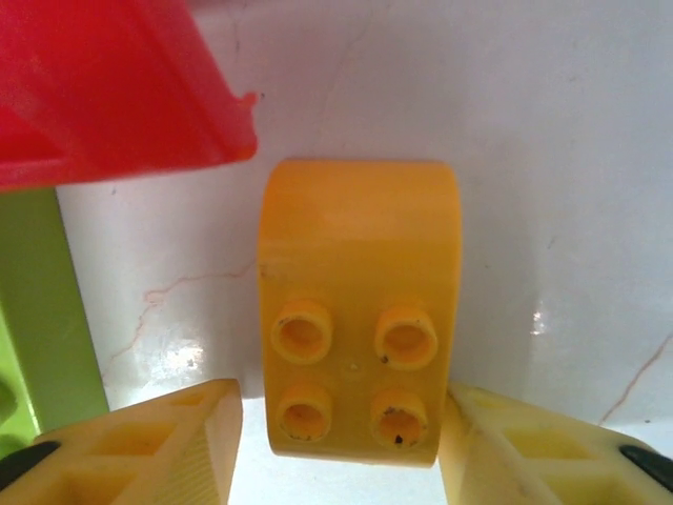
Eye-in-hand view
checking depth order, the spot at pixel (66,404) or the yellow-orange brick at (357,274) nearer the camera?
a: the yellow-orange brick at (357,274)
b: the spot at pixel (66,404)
a: the yellow-orange brick at (357,274)

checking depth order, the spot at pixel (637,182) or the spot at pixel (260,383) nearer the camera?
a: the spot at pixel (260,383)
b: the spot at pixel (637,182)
b: the spot at pixel (637,182)

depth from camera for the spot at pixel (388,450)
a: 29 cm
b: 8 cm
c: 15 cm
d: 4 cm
b: 8 cm

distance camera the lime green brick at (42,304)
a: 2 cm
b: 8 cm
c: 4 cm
b: 8 cm

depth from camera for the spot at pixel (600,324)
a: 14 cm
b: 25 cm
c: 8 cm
c: 8 cm

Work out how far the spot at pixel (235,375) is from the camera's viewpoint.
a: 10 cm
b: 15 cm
a: 10 cm

